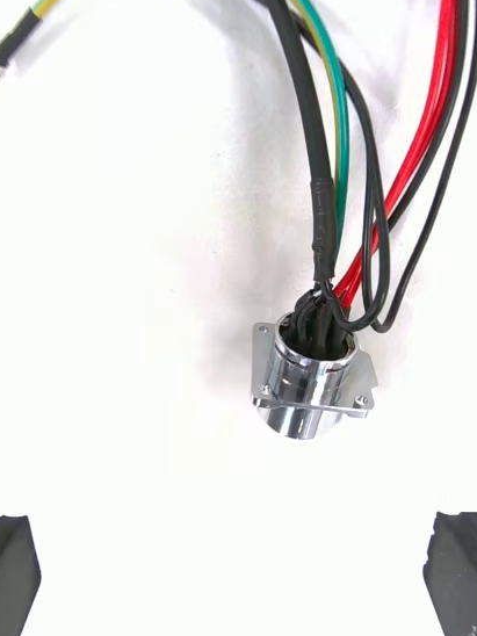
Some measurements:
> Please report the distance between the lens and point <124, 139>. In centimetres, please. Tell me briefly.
Relative to the camera, point <124, 139> sits at a depth of 14 centimetres.
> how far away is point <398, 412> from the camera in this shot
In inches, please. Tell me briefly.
Measured from the camera, point <398, 412> is 5 inches away.
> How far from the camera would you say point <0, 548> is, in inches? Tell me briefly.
Seen from the camera, point <0, 548> lies at a depth of 3 inches.
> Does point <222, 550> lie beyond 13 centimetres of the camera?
yes
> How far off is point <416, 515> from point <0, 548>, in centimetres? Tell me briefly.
Point <0, 548> and point <416, 515> sit about 12 centimetres from each other.
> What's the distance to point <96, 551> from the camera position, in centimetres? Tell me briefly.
From the viewpoint of this photo, point <96, 551> is 17 centimetres away.
